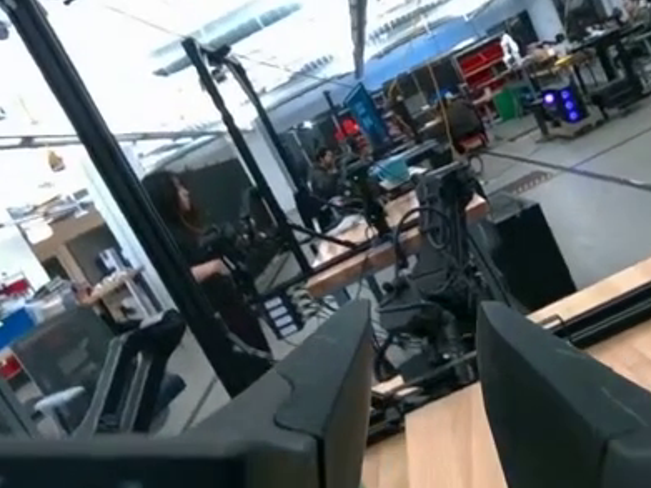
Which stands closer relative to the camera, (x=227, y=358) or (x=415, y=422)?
(x=415, y=422)

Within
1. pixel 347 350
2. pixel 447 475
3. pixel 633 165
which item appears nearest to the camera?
pixel 347 350

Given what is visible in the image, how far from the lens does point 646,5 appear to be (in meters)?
5.257

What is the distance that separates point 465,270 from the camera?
0.814 meters

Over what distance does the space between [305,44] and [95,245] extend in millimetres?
2433

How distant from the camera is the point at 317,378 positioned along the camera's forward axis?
73mm

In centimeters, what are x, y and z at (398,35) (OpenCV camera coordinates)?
(70.9, -200.0, 513.4)

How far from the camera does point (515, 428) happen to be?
0.277ft

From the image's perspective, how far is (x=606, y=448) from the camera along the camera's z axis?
58 mm

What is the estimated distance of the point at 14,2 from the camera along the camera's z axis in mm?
686

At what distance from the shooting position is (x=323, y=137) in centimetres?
480.9

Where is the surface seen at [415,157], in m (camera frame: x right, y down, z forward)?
(0.487, -0.466, 2.887)

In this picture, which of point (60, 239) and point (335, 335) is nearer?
point (335, 335)

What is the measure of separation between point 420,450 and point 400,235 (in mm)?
1651

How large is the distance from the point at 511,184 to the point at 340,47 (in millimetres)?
2009

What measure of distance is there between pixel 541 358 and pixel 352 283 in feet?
6.966

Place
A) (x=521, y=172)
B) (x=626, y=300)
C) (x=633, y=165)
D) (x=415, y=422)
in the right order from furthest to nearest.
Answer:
(x=521, y=172)
(x=633, y=165)
(x=626, y=300)
(x=415, y=422)

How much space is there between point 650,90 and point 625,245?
3.668 meters

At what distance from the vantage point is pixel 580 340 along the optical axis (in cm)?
80.4

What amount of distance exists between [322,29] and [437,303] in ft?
14.680

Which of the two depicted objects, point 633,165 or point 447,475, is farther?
point 633,165

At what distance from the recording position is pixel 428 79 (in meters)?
5.339

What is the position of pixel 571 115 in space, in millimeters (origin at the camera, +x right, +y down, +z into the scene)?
(2690, -1400, 5658)
